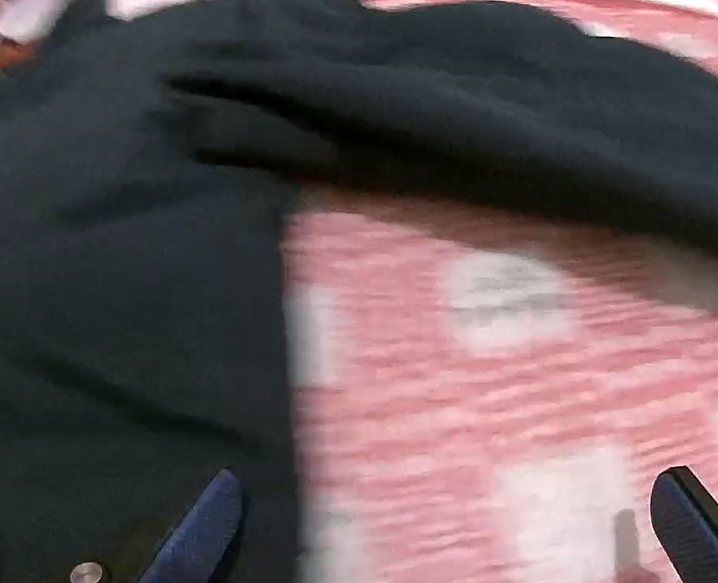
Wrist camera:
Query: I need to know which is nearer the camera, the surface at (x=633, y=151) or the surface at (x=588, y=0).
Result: the surface at (x=633, y=151)
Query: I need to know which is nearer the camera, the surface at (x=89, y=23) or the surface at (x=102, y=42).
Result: the surface at (x=102, y=42)
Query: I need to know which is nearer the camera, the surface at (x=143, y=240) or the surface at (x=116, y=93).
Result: the surface at (x=143, y=240)
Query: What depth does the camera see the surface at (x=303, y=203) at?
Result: 0.19 m
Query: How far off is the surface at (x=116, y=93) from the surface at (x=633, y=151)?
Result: 0.24 m
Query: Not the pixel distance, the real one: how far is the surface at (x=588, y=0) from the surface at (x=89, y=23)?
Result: 0.42 m
